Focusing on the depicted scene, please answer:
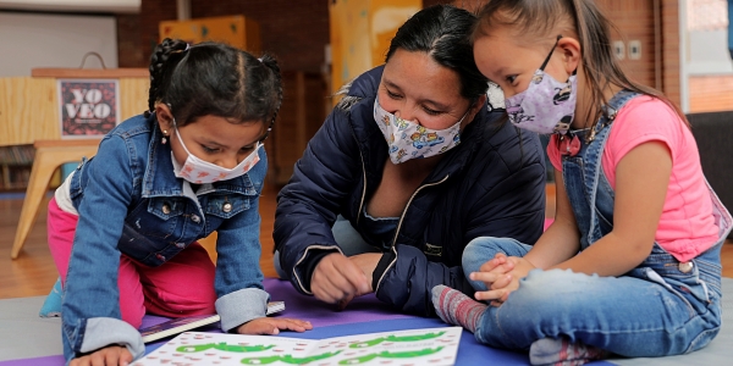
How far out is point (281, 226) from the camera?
159 centimetres

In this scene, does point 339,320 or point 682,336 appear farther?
point 339,320

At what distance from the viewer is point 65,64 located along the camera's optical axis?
6270mm

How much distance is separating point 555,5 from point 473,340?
57 cm

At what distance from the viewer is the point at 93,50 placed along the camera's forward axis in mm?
4258

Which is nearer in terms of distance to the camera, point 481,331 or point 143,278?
point 481,331

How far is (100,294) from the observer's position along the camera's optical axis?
1.19 m

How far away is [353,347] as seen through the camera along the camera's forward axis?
114cm

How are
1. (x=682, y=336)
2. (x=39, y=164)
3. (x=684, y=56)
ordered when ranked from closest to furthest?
(x=682, y=336), (x=39, y=164), (x=684, y=56)

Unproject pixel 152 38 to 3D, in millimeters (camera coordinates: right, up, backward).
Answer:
(-2288, 1545, -7969)

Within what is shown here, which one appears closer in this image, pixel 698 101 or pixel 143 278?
pixel 143 278

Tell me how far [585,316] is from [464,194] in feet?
1.79

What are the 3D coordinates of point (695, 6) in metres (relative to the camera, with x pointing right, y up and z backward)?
(2.55, 1.37, -5.79)

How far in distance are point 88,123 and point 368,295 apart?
158 cm

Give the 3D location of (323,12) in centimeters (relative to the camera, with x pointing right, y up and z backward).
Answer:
(-46, 179, -786)

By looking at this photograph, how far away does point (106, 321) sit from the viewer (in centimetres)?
116

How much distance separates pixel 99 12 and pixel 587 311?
133 inches

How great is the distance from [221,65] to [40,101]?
1765 millimetres

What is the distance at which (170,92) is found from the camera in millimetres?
1274

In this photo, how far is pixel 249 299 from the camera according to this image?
1.41 metres

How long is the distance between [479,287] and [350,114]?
0.47 metres

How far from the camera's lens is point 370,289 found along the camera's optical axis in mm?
1440

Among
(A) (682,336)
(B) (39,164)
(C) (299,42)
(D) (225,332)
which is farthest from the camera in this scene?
(C) (299,42)
